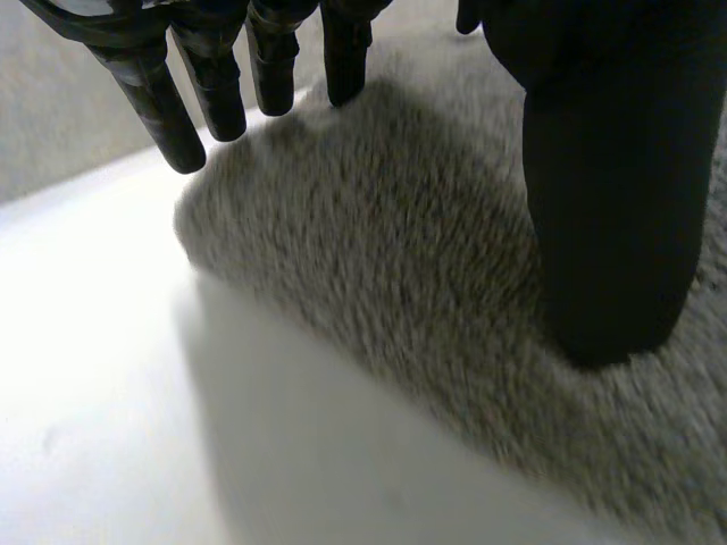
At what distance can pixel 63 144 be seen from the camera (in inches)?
21.14

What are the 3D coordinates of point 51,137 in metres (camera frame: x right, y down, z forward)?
(-0.375, -0.166, 0.529)

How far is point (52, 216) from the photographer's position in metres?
0.471

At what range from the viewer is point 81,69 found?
0.518 metres

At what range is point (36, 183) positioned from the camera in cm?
53.7

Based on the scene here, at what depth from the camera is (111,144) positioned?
56.0 cm

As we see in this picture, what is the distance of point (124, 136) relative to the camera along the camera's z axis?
56.4cm

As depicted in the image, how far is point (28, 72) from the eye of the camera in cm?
49.8

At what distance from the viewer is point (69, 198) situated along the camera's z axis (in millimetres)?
502

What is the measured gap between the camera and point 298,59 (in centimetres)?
62.9
